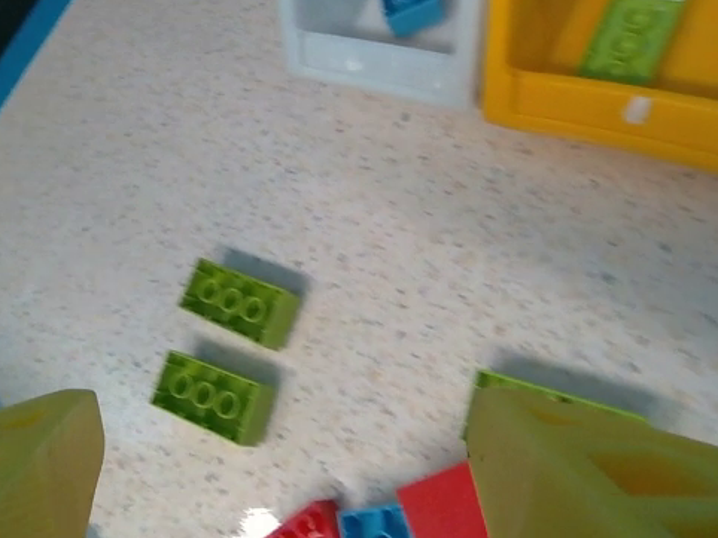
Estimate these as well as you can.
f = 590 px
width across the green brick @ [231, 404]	31 mm
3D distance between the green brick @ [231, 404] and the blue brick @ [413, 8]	242 mm
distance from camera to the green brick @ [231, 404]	302 mm
